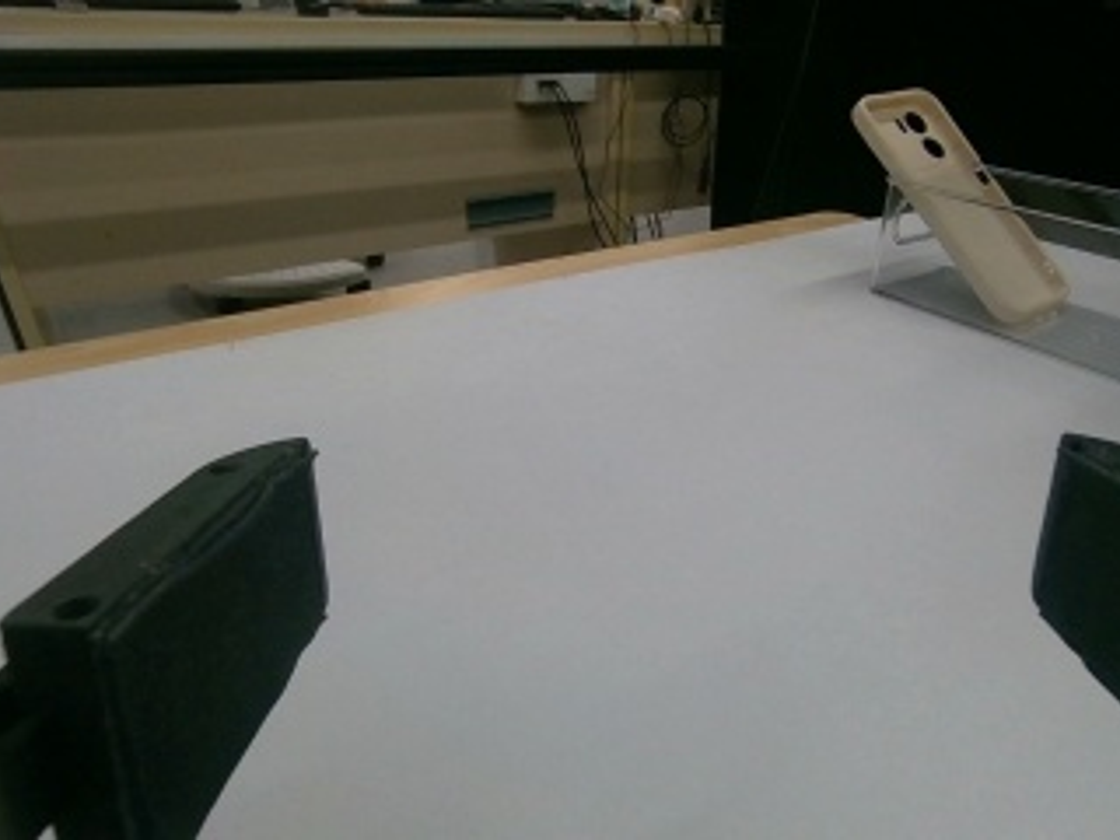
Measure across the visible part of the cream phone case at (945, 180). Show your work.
True size ≈ 17.4 cm
Endpoints: (884, 96), (1044, 317)
Apparent size = √((1044 - 884)² + (317 - 96)²) = 273 px
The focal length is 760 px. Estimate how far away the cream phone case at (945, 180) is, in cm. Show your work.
Depth = focal length × true size / apparent size = 760 × 17.4 / 273 = 48.4 cm
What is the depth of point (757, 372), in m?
0.385
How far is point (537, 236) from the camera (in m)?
1.741
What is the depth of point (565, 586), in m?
0.241
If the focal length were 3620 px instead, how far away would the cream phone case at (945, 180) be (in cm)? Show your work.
Depth = focal length × true size / apparent size = 3620 × 17.4 / 273 = 230.7 cm
